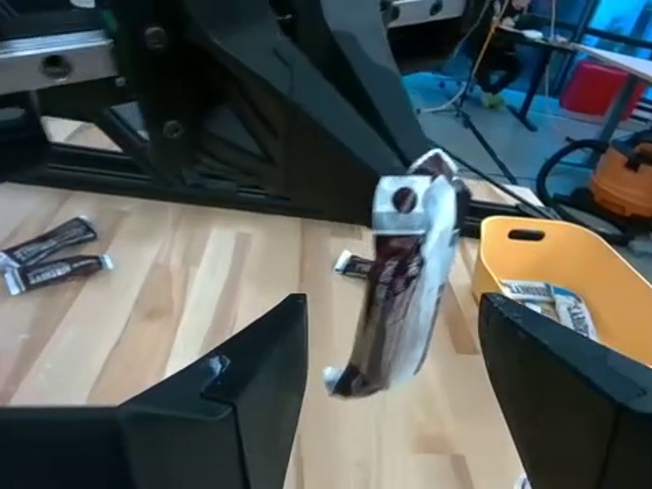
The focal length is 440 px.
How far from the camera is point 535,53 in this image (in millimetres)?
3915

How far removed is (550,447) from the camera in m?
0.07

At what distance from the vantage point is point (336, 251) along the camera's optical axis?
49.6 centimetres

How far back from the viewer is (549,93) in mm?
4327

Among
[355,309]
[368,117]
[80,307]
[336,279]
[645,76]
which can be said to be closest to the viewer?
[368,117]

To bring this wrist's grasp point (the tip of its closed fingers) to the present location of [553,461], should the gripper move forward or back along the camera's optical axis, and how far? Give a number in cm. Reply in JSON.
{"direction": "back", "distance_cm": 3.5}

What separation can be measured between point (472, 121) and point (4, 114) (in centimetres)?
405.9

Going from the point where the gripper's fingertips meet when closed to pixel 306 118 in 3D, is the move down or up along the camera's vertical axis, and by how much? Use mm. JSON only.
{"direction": "up", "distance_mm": 44}

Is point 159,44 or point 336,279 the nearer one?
point 159,44

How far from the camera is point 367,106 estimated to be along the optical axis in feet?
0.32

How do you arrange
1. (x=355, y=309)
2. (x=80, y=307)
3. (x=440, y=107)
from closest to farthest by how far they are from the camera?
(x=80, y=307) < (x=355, y=309) < (x=440, y=107)

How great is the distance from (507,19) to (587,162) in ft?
4.83

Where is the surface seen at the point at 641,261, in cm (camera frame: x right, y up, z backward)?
(176.6, -9.5, -230.8)

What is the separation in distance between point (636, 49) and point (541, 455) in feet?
16.67

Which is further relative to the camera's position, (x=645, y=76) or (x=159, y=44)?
(x=645, y=76)

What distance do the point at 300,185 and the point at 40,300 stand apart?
1.170 ft

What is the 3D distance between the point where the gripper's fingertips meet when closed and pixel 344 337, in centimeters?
28.8

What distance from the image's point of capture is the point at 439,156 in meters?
0.09

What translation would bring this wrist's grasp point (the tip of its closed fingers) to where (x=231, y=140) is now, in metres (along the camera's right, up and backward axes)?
(-0.045, 0.045, -0.009)

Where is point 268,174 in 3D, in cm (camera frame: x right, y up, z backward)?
(-1.4, 1.7, -11.1)

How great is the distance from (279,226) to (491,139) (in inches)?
131.72

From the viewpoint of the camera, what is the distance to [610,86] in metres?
4.13

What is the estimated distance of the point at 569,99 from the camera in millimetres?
4323

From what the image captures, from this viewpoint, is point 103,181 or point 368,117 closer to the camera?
point 368,117

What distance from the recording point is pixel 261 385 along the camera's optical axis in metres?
0.07

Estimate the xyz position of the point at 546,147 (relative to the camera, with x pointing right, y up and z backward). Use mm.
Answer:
(1835, 808, -3510)

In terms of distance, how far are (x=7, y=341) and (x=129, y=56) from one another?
32.2 centimetres
